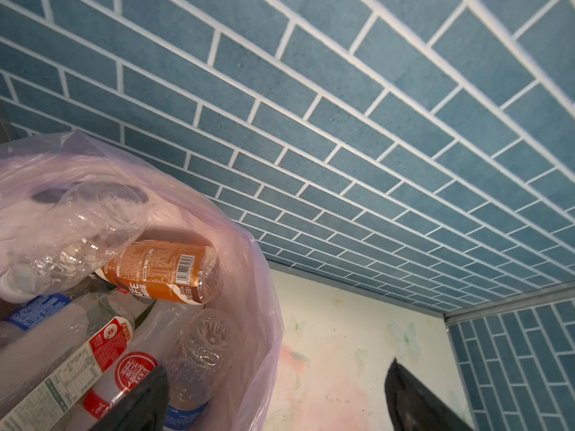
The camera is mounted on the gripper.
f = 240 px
### Annotating this image, I draw a line starting at the blue-labelled bottle at (x=37, y=310) and ending at the gripper. Does it head left or right?
right

### If the gripper sweeps from the far left of the camera view to the far right, does it pass the brown-labelled bottle at (x=160, y=268) before or after passing its current position?
before

### From the camera's perspective, should a hand pushing the blue-labelled bottle at (x=37, y=310) sideways away from the gripper start on its left or right side?
right

### If the arm jogs its gripper a bit to the right in the camera image, does that move it away from or toward the brown-labelled bottle at (x=160, y=268)?
away from

### Trimming the picture strip by strip from its top, does the brown-labelled bottle at (x=160, y=268) survive longer than the plastic bottles at (x=201, y=343)?
no

### Would the plastic bottles at (x=201, y=343) be in the half of this photo touching the neighbouring image if the neighbour went on the right?
no

